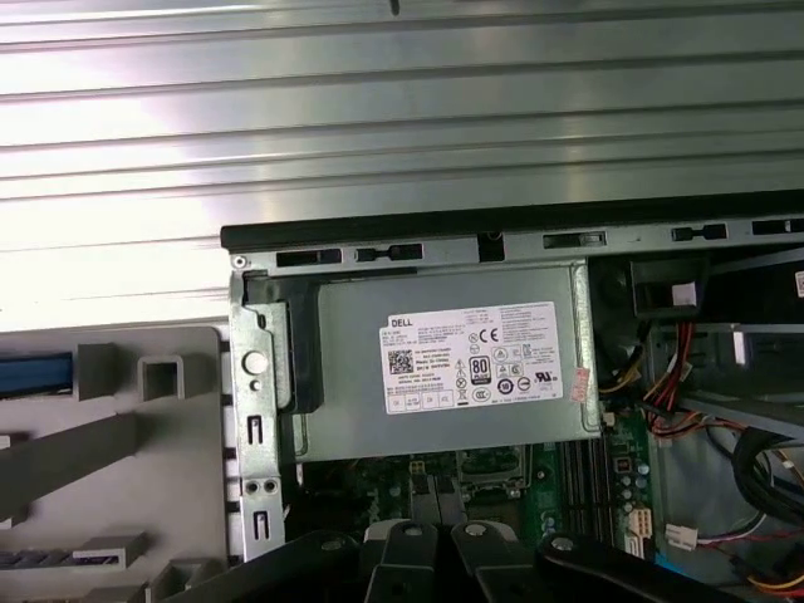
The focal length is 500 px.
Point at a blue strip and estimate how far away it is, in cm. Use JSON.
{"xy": [32, 372], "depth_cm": 29.3}
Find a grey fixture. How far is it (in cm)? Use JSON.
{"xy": [127, 440], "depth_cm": 35.1}
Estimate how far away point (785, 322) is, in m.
0.25
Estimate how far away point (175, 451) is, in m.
0.36
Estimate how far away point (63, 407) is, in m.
0.36
